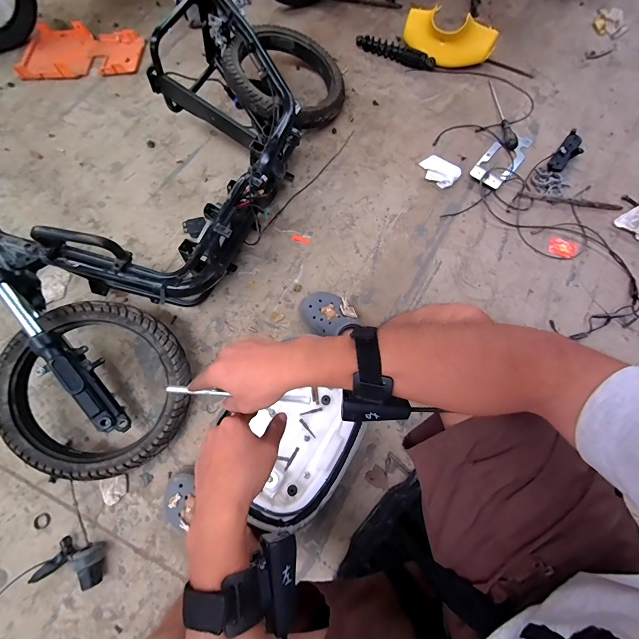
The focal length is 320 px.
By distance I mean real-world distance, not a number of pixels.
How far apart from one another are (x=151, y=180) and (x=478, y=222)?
38.11 inches

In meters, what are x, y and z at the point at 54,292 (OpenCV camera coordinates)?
(-0.696, -0.071, 0.840)

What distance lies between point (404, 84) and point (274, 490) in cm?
126.2

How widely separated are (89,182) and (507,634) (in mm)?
1305

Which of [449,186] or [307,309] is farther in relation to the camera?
[449,186]

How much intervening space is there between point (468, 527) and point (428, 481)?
6.3 centimetres

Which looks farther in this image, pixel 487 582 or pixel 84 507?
pixel 84 507

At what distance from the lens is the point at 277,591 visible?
0.279 metres

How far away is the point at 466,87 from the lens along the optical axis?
3.546ft

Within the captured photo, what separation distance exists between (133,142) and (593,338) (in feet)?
4.655

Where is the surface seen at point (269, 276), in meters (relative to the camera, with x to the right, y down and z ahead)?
(-0.133, -0.116, 0.857)

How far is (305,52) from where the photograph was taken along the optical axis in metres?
1.036

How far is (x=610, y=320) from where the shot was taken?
80.4 cm

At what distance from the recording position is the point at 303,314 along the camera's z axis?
0.785 meters

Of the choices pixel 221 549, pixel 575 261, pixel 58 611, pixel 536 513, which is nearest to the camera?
pixel 221 549

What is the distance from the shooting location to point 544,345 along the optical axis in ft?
0.798

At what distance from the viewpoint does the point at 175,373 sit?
0.694m

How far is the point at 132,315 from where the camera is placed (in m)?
0.690

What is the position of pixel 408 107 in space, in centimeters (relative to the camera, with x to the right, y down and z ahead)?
(28.9, -68.9, 104.4)

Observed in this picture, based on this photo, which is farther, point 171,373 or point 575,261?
point 575,261

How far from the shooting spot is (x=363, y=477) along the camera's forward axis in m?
0.700

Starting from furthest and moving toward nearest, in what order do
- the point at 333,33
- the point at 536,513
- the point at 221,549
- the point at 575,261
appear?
the point at 333,33 > the point at 575,261 > the point at 536,513 > the point at 221,549

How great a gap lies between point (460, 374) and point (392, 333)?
68 mm
